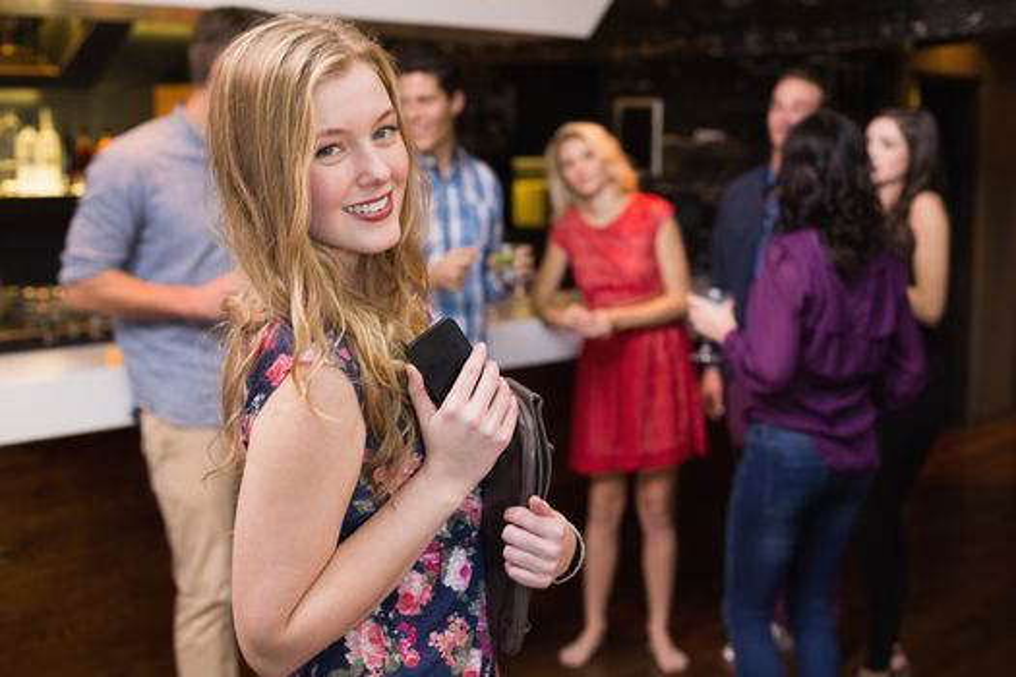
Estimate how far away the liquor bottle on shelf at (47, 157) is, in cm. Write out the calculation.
Endpoints: (49, 108), (48, 196)
True size ~ 39.1 cm
Apparent size = sqrt((49 - 48)**2 + (196 - 108)**2) = 88 px
Focal length ~ 1250 px
Depth = focal length * true size / apparent size = 1250 * 39.1 / 88 = 555.4 cm
